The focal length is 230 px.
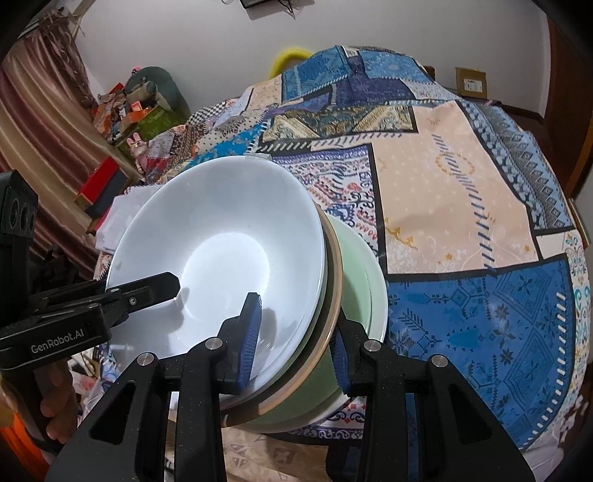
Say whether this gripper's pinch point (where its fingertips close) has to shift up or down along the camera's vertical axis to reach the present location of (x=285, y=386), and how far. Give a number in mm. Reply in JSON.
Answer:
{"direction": "down", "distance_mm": 19}

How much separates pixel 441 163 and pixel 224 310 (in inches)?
10.78

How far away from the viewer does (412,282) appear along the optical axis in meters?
0.164

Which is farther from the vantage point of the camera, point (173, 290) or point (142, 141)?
point (142, 141)

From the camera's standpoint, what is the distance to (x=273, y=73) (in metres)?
1.218

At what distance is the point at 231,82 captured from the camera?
51.47 inches

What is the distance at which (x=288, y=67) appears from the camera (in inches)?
46.40

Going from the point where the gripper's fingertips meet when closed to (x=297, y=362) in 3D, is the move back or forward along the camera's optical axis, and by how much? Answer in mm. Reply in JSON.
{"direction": "back", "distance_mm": 47}

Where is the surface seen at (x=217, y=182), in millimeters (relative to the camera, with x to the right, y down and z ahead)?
(-49, -43, 146)

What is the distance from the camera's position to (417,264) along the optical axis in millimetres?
170

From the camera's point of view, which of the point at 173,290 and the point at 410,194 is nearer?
the point at 173,290

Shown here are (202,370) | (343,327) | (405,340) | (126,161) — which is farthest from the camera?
(126,161)

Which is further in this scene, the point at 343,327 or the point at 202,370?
the point at 343,327

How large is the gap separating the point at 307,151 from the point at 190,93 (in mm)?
1703

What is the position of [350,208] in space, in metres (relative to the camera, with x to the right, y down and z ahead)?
(0.058, -0.036, 0.213)

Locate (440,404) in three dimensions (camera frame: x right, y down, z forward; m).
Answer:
(0.044, 0.047, 0.044)

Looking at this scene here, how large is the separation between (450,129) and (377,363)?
33.2 cm

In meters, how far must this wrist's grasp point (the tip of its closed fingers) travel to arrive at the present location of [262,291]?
0.021

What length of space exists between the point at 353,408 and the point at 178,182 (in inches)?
7.72

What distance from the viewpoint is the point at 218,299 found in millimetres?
143

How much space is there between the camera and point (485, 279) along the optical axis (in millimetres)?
139

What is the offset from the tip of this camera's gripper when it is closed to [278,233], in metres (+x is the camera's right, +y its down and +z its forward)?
(-0.008, -0.044, 0.008)

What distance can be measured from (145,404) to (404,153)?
0.316 meters

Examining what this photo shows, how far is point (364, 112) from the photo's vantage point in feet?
0.940

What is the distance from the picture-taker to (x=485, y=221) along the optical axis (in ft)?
0.507

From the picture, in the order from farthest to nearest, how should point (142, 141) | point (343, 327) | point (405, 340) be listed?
point (142, 141)
point (405, 340)
point (343, 327)

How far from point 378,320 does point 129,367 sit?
13.9cm
